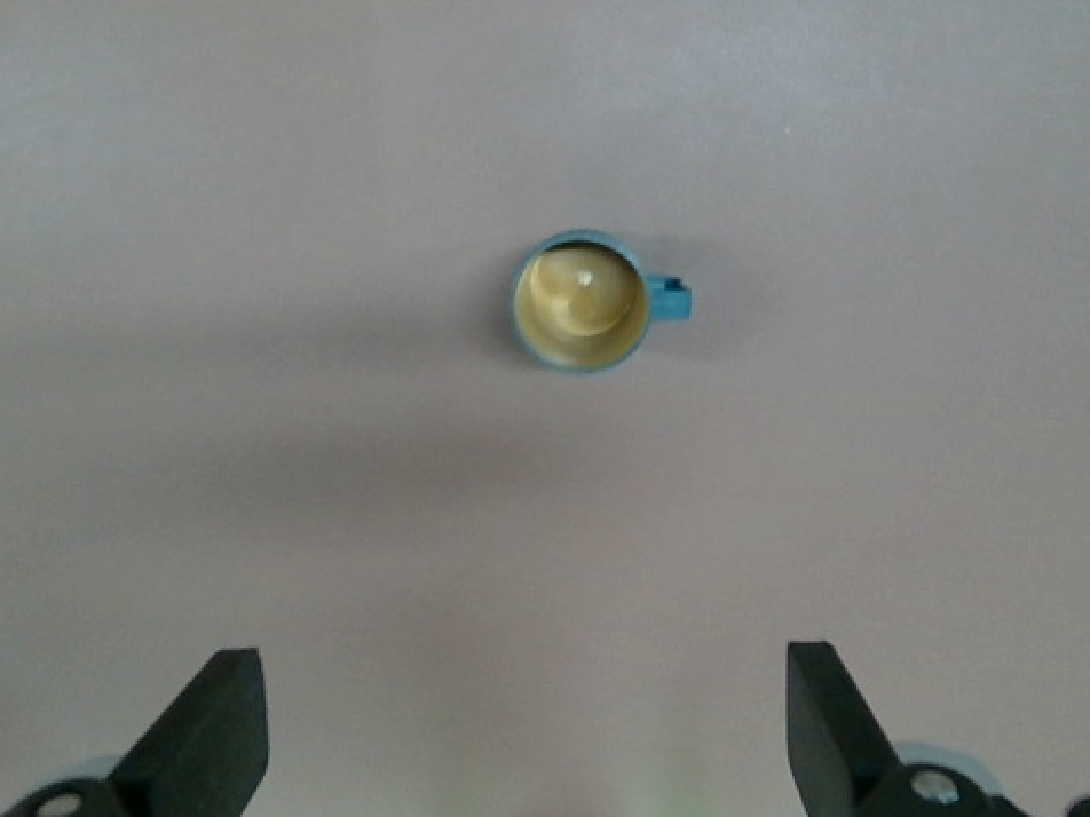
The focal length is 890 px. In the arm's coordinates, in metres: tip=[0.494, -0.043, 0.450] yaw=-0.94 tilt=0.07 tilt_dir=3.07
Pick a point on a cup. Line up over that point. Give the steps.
Cup: pixel (585, 305)
Spot straight below the gripper: (593, 312)
Gap right in the image: about -0.006 m
Gap up in the image: about 0.006 m
Image right, in the arm's axes = (cos(yaw), sin(yaw)) = (cos(-0.94), sin(-0.94)) = (0.590, -0.808)
Image up, in the arm's axes = (-sin(yaw), cos(yaw)) = (0.808, 0.590)
Move = gap right * image right + gap up * image up = -0.006 * (0.590, -0.808) + 0.006 * (0.808, 0.590) = (0.001, 0.008) m
New position = tip + move = (0.494, -0.043) + (0.001, 0.008) = (0.495, -0.035) m
Length of the move = sqrt(0.001^2 + 0.008^2) = 0.008 m
Lined up already (within 0.02 m)? 0.008 < 0.02, so yes
